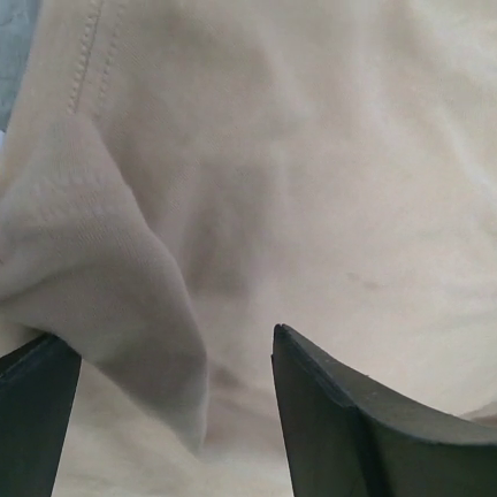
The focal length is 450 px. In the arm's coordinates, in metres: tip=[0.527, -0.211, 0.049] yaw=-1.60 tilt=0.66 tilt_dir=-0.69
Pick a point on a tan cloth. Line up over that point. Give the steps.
Tan cloth: pixel (339, 167)
Spot straight below the gripper: (162, 317)
Offset right in the picture ≈ 0.084 m
Offset up in the picture ≈ 0.046 m
Picture right, in the arm's axes = (cos(yaw), sin(yaw)) = (cos(-1.60), sin(-1.60)) = (-0.029, -1.000)
Picture up, in the arm's axes = (-sin(yaw), cos(yaw)) = (1.000, -0.029)
Move = offset right × picture right + offset up × picture up = 0.084 × (-0.029, -1.000) + 0.046 × (1.000, -0.029) = (0.044, -0.085) m
Target = tip + move = (0.527, -0.211) + (0.044, -0.085) = (0.571, -0.296) m
Length of the move = √(0.044² + (-0.085)²) = 0.096 m
Already lined up (within 0.02 m)? 0.096 ≥ 0.02, so no
